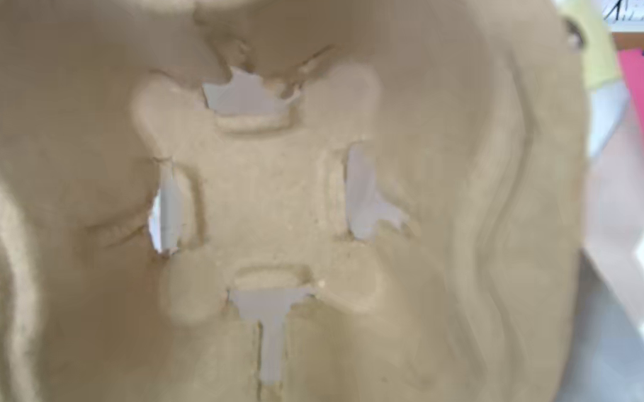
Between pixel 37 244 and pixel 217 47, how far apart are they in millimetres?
44

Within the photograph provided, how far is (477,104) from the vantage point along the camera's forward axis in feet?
0.257

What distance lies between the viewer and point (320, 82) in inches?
4.01

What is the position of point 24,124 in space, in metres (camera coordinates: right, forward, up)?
(-0.051, 0.077, 0.012)

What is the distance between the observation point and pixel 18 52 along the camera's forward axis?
0.073m

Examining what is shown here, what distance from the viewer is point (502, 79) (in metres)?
0.074

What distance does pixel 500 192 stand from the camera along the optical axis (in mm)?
76

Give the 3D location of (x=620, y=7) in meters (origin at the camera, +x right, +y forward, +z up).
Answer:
(0.312, 0.546, 0.190)

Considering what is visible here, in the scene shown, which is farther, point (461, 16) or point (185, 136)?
point (185, 136)

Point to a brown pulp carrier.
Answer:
(229, 66)

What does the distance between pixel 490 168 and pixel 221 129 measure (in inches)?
2.36

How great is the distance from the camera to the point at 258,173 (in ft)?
0.376

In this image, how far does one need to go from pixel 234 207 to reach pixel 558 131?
71 millimetres

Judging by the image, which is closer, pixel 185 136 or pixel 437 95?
pixel 437 95

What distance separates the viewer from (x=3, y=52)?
7.1 cm

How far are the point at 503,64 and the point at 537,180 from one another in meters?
0.017

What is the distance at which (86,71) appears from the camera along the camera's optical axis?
8.5 centimetres
